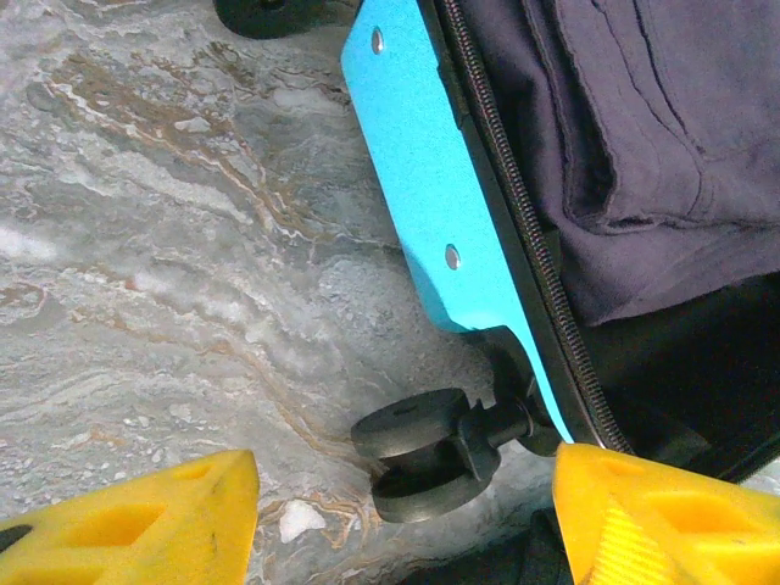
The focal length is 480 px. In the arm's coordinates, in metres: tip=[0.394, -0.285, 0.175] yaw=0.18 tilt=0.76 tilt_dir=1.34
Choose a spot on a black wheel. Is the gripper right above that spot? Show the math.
Black wheel: pixel (414, 445)
Spot straight below the gripper: (290, 433)
Offset right in the image: about 0.043 m
Offset up in the image: about -0.003 m
Image right, in the arm's axes = (cos(yaw), sin(yaw)) = (cos(0.18), sin(0.18)) = (0.984, 0.179)
Image up, in the arm's axes = (-sin(yaw), cos(yaw)) = (-0.179, 0.984)
Move = offset right * image right + offset up * image up = 0.043 * (0.984, 0.179) + (-0.003) * (-0.179, 0.984) = (0.043, 0.005) m
Target = tip + move = (0.394, -0.285) + (0.043, 0.005) = (0.437, -0.280) m
Distance to move = sqrt(0.043^2 + 0.005^2) = 0.043 m
Lined up (within 0.02 m)? 0.043 >= 0.02, so no
